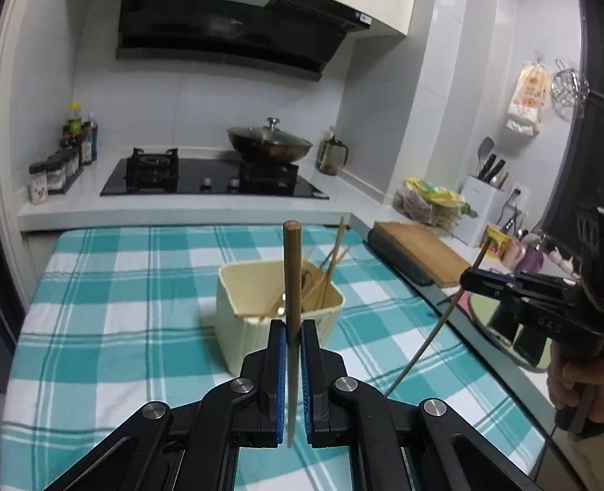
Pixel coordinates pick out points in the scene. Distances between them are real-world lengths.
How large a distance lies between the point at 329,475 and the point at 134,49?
132.1 cm

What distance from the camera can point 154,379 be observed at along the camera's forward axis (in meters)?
0.334

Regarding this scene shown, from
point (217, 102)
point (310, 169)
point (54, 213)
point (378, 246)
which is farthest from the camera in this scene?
point (310, 169)

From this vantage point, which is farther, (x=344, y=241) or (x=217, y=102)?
(x=217, y=102)

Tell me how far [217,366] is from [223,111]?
110.0 cm

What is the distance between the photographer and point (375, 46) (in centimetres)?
105.5

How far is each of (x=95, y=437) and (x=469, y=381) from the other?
0.635 meters

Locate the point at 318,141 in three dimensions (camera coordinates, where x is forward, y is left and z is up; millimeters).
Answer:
(1407, -87, 534)

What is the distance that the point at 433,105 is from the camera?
0.971m

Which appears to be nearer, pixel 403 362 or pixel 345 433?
pixel 345 433

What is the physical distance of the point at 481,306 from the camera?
56.1 cm

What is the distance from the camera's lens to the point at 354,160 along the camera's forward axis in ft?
4.177

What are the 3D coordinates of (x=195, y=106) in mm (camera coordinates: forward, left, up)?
(1071, 453, 603)

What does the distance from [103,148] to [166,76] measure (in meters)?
0.408

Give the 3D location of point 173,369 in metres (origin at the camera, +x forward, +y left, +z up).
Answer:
(0.361, 0.187, -0.181)

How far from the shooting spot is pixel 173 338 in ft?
1.344

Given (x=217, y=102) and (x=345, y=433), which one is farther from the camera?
(x=217, y=102)

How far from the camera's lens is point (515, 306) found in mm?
170

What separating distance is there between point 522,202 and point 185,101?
1.433m

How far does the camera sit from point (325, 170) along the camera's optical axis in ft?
4.469

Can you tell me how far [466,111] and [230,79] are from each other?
0.994 metres

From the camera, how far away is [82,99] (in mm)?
810

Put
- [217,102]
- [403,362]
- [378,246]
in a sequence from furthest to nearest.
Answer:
[217,102] > [378,246] > [403,362]
